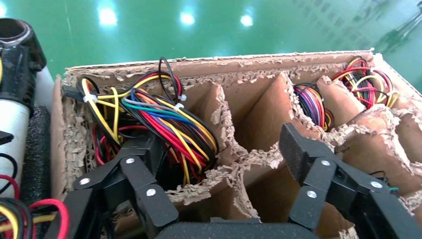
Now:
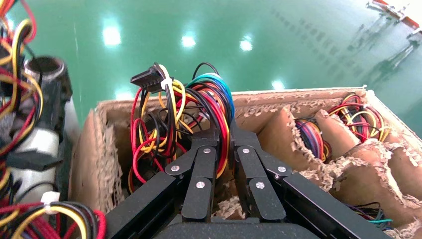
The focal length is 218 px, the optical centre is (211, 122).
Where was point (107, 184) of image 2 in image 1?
[76, 157]
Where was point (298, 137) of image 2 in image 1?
[297, 104]
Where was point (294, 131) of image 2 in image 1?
[292, 98]
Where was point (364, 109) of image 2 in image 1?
[371, 73]
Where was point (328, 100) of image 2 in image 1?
[331, 65]
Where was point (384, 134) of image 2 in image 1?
[392, 99]
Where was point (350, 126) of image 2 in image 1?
[355, 92]
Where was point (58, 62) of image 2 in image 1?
[22, 26]
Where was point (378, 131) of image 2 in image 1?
[386, 96]
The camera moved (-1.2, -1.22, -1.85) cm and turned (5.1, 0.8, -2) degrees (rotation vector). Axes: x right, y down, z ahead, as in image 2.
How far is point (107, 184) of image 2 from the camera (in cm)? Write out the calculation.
In image 1: (76, 157)
Lens distortion: small
Without the rotation = (76, 157) rotated by (-5.1, -0.8, 2) degrees = (68, 173)
Shift in x = 68 - 107 = -39 px
Pixels from centre = 68 - 211 = -143 px
Depth = (focal length × move right - pixels from centre × move ahead) / shift = (218 × (-1.2) - (-143) × (-1.85)) / (-39) = (-261.6 - 264.55) / (-39) = -526.15 / (-39) = 13.5 cm
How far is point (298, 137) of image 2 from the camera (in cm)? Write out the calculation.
In image 1: (297, 104)
Lens distortion: small
Without the rotation = (297, 104) rotated by (-5.1, -0.8, 2) degrees = (294, 126)
Shift in y = 126 - 137 = -11 px
Pixels from centre = 126 - 122 = 4 px
Depth = (focal length × move down - pixels from centre × move ahead) / shift = (218 × (-1.22) - 4 × (-1.85)) / (-11) = (-265.96 - (-7.4)) / (-11) = -258.56 / (-11) = 23.5 cm
